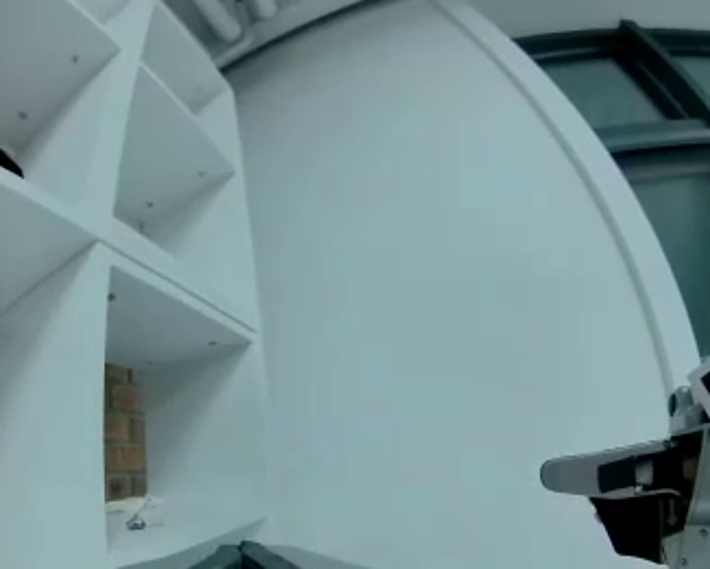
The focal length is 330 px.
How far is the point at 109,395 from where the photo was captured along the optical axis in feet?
1.454

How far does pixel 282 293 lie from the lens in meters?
0.857

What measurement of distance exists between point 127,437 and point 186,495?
0.193 m

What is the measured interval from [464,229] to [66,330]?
80.6cm

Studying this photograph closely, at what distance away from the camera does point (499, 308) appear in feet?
2.413

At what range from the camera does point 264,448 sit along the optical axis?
380 mm

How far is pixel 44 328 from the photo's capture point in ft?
0.649

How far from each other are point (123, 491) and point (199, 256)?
44.9 centimetres

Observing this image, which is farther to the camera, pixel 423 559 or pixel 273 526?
pixel 423 559

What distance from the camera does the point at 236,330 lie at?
407mm

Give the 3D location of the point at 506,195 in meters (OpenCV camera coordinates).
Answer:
(0.364, -0.218, 0.843)

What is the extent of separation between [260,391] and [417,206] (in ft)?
2.071

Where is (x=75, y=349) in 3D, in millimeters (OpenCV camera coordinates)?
(-199, 37, 179)

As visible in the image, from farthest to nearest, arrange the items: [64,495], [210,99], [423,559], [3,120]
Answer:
[210,99], [423,559], [3,120], [64,495]

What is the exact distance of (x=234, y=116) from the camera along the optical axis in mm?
705

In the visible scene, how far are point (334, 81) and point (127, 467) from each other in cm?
131.1

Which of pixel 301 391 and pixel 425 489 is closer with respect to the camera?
pixel 425 489

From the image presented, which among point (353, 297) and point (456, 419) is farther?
point (353, 297)

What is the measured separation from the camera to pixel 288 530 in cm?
59.6

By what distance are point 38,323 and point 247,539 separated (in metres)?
0.364

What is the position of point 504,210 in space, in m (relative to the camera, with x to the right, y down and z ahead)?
(0.350, -0.178, 0.826)

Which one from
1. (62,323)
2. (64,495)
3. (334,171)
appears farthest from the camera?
(334,171)

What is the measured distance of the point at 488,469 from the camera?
23.73 inches
